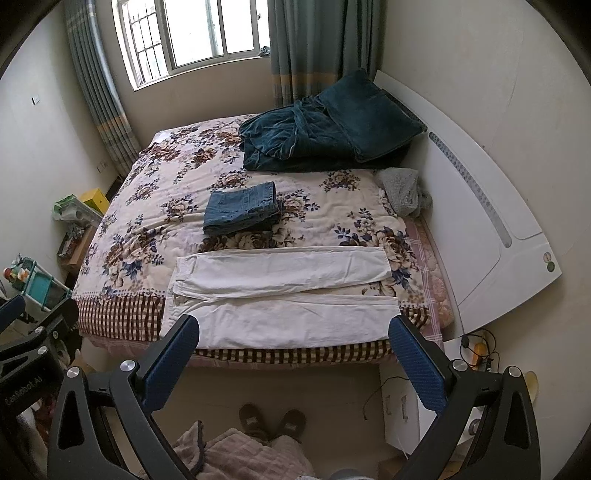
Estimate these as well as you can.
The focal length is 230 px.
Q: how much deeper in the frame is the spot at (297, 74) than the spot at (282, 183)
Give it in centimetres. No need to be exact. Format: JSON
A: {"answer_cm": 32}
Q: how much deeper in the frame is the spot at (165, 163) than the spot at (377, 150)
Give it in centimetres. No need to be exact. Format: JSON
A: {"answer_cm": 26}
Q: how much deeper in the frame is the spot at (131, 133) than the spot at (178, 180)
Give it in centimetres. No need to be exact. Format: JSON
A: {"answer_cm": 51}
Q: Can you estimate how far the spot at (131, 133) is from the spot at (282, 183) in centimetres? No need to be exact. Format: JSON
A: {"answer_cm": 189}
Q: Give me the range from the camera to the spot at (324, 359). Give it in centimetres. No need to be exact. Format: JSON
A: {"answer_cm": 60}
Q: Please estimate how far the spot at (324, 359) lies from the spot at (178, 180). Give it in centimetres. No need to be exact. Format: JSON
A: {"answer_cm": 114}
